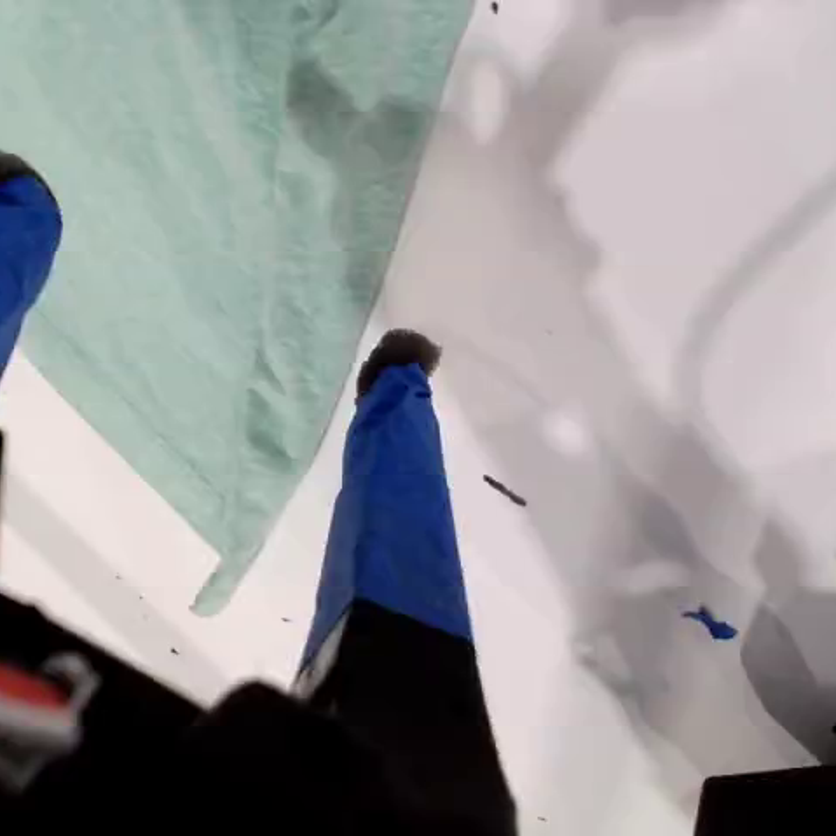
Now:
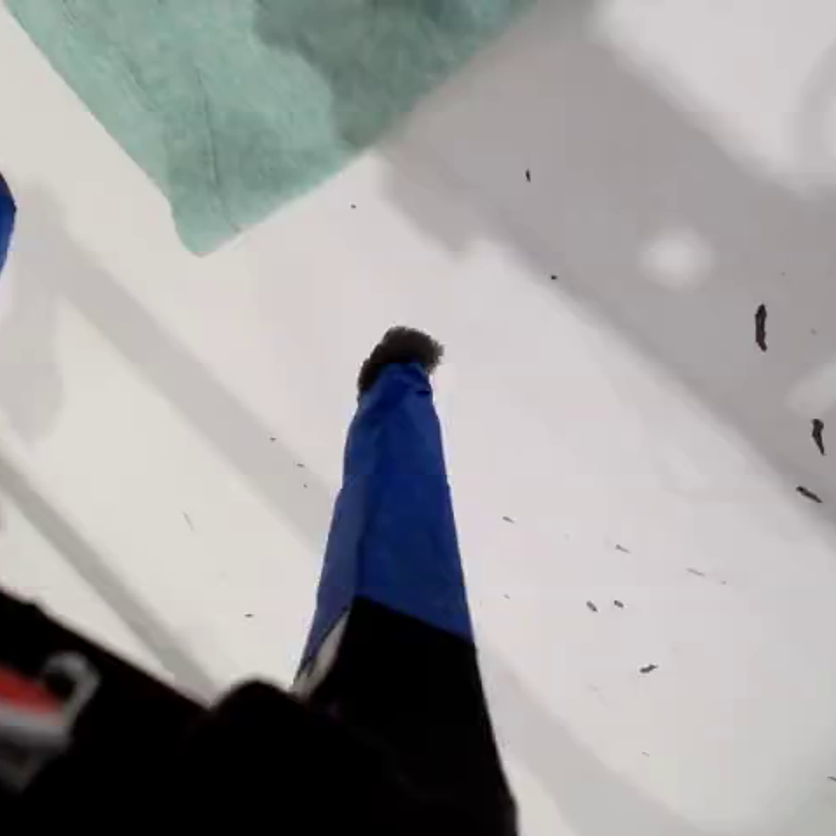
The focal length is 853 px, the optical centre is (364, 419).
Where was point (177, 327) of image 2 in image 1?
[42, 461]
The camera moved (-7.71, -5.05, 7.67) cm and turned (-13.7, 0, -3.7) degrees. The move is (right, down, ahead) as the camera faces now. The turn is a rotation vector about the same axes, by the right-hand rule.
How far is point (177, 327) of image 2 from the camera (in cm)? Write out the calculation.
In image 1: (42, 461)
Lens distortion: small
Without the rotation = (42, 461) rotated by (13.7, 0, 3.7) degrees = (40, 234)
Shift in x = 40 - 177 = -137 px
Pixels from centre = 40 - 364 = -324 px
Depth = (focal length * move right - pixels from centre * move ahead) / shift = (853 * (-7.71) - (-324) * 7.67) / (-137) = (-6576.63 - (-2485.08)) / (-137) = -4091.55 / (-137) = 29.9 cm
